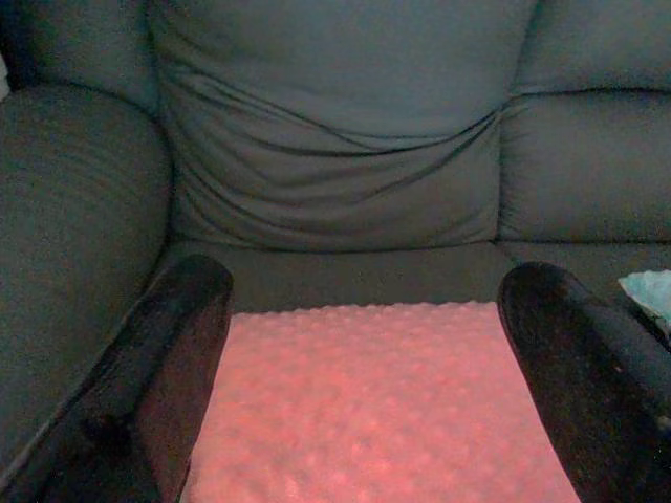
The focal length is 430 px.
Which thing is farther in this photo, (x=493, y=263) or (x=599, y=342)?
(x=493, y=263)

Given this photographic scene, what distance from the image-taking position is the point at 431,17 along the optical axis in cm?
51.2

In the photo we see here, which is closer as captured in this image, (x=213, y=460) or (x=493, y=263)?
(x=213, y=460)

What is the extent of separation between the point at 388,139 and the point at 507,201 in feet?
0.799

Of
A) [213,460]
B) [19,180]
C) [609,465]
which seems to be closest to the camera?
[609,465]

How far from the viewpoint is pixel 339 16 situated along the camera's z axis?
0.487m

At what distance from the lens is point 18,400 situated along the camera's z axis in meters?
0.285

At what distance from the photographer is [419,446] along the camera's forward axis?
0.288 metres

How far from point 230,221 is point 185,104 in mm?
156

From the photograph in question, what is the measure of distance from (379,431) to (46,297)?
0.273 meters

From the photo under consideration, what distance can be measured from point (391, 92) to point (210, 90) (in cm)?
22.4

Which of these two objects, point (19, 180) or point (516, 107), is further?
point (516, 107)

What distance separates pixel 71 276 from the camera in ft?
1.183

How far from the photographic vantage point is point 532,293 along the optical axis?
8.8 cm

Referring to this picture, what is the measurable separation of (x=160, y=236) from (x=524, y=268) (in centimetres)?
51.8

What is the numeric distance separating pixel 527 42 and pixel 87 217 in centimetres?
61.0

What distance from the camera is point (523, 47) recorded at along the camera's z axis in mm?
612

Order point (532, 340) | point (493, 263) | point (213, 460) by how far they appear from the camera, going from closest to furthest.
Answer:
point (532, 340) < point (213, 460) < point (493, 263)

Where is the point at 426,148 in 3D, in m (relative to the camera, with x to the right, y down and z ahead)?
(0.121, -0.143, 0.592)

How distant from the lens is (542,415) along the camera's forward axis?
0.083 m

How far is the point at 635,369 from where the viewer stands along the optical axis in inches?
2.44

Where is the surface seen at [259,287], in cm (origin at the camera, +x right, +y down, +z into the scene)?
(-9.5, 4.4, 52.0)

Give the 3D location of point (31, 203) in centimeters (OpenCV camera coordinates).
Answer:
(-26.8, -4.2, 37.4)
